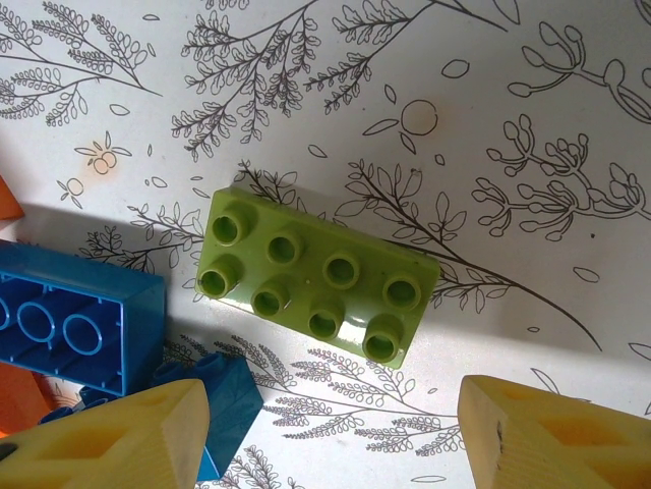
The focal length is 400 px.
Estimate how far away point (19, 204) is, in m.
0.133
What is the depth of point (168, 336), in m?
0.135
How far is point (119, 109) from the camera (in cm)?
11.6
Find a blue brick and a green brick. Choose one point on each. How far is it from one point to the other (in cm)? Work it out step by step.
Blue brick: at (71, 316), depth ~ 11.3 cm
Green brick: at (315, 275), depth ~ 10.6 cm
Offset in the image plane ~ 7.2 cm
Depth offset = 11.3 - 10.6 = 0.7 cm
Straight-line distance = sqrt(offset in the image plane**2 + depth offset**2) = sqrt(7.2**2 + 0.7**2) = 7.2 cm
